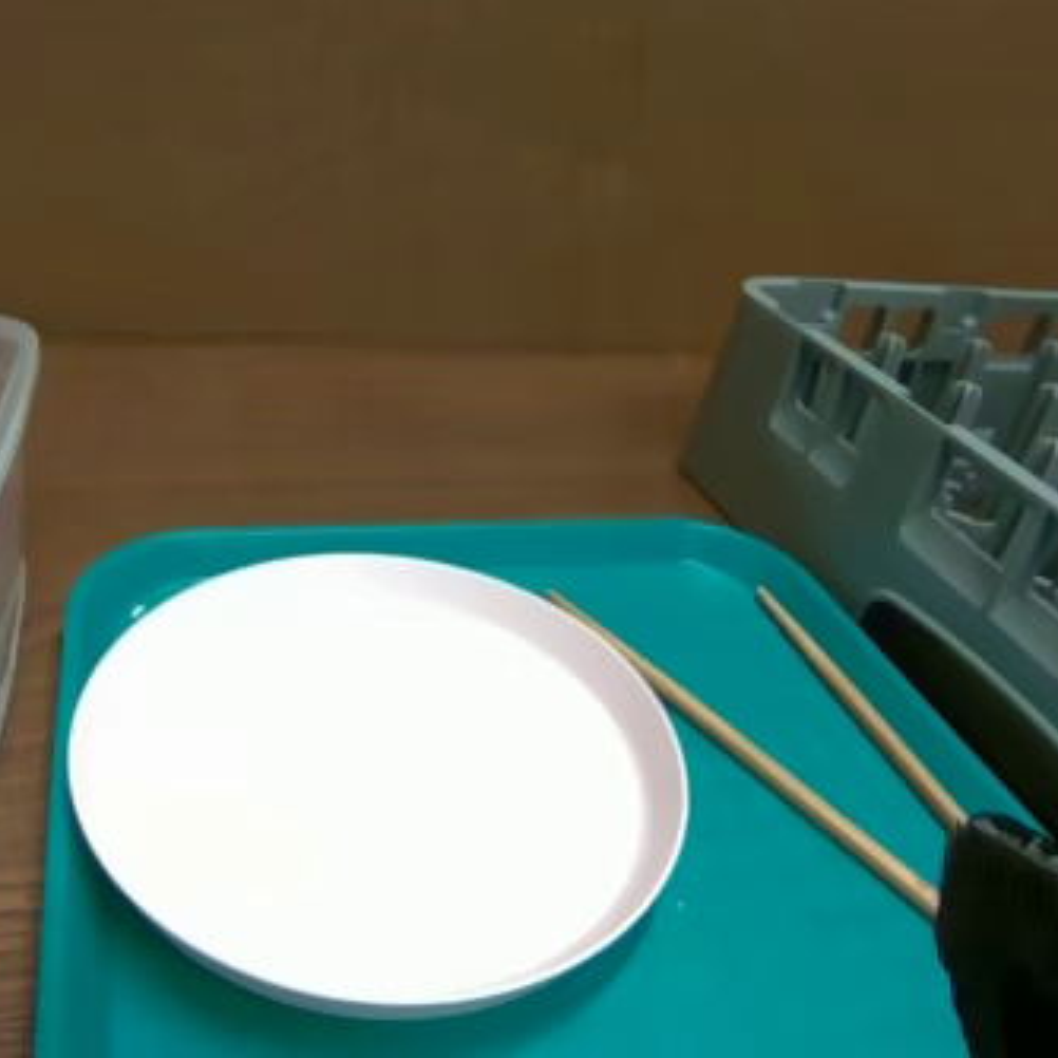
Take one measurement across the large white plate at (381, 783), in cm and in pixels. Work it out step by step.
Physical size ≈ 18.4 cm
Edges: (71, 785), (685, 785)
Size in the image = 685 - 71 = 614 px
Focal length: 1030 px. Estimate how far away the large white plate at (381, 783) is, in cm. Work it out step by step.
Distance from the camera = focal length × physical size / size in the image = 1030 × 18.4 / 614 = 30.9 cm
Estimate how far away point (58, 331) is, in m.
0.589
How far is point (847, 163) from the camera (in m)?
0.661
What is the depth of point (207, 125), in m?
0.551
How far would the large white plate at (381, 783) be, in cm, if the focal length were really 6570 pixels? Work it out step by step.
Distance from the camera = focal length × physical size / size in the image = 6570 × 18.4 / 614 = 196.9 cm
